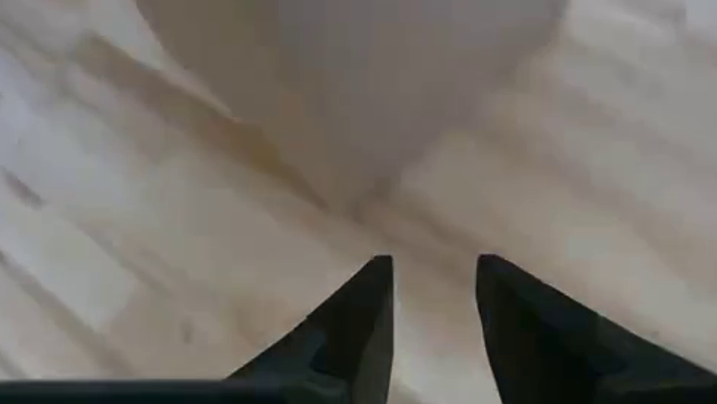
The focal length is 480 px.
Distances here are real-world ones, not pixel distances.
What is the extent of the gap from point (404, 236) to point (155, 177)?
0.652ft

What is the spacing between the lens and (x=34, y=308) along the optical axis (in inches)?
13.77

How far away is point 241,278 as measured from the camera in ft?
1.11

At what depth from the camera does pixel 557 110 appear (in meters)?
0.36

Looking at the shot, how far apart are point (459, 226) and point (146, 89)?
288 mm

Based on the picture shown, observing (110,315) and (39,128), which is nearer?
(110,315)

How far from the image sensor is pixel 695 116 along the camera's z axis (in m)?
0.35

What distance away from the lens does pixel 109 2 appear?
0.48 m

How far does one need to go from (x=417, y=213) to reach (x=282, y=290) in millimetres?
107

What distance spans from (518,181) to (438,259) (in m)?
0.08

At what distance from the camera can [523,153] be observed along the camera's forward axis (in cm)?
35.1

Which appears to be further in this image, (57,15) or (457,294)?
(57,15)

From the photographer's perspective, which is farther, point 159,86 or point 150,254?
point 159,86

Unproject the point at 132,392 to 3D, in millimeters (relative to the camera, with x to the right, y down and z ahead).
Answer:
(-16, 13, 35)

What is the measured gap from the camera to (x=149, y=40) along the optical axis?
1.471 feet

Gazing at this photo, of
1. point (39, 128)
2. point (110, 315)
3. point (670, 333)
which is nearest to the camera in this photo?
point (670, 333)

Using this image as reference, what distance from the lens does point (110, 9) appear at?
18.51 inches

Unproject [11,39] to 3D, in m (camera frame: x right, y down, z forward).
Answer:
(-0.321, -0.151, 0.468)

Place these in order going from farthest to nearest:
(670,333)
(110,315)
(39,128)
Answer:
(39,128)
(110,315)
(670,333)

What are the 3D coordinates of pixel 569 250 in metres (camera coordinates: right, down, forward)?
(0.142, 0.033, 0.315)

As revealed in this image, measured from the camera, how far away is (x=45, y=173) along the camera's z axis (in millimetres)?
398

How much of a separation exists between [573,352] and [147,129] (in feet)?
1.32

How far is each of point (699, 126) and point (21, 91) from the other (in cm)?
56.0
